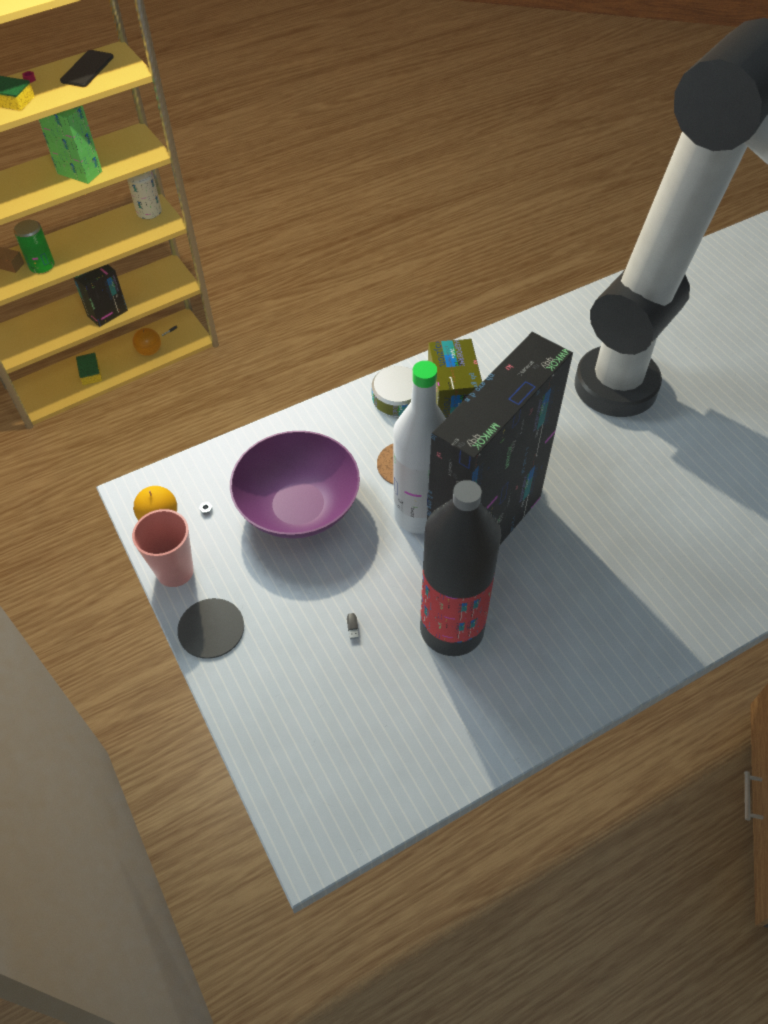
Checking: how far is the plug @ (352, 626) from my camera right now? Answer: The range from the camera to the plug @ (352, 626) is 1.22 m.
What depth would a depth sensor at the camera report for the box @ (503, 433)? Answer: The scene depth at the box @ (503, 433) is 1.04 m.
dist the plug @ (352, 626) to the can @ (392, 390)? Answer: The Euclidean distance from the plug @ (352, 626) to the can @ (392, 390) measures 0.41 m.
